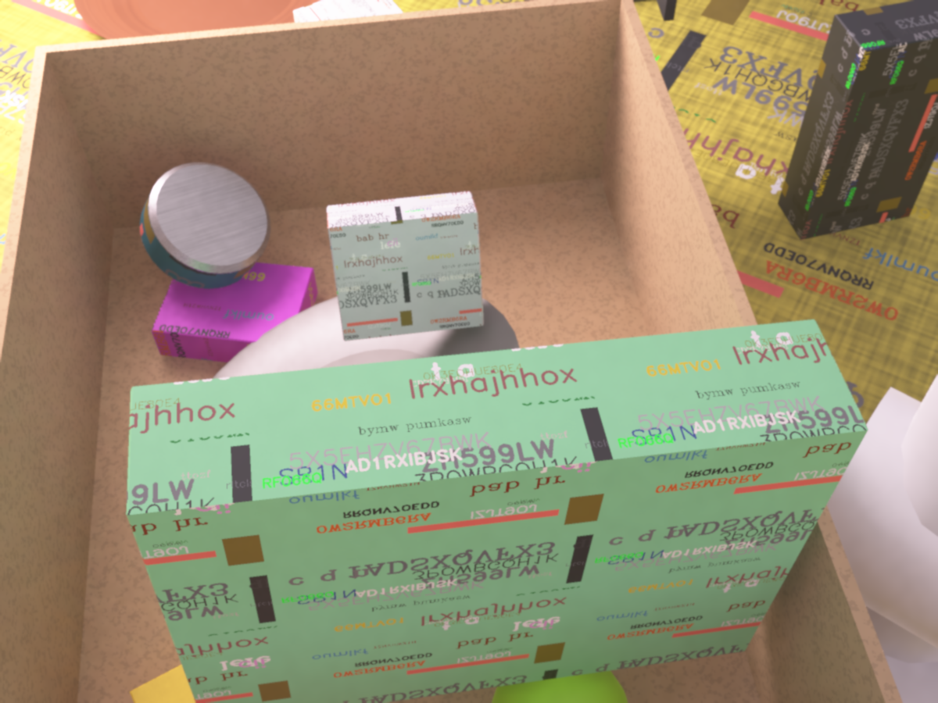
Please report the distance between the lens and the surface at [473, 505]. 413 mm
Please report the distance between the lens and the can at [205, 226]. 747 mm
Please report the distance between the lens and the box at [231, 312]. 765 mm
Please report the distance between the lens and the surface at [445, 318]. 667 mm
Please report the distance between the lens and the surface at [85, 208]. 776 mm
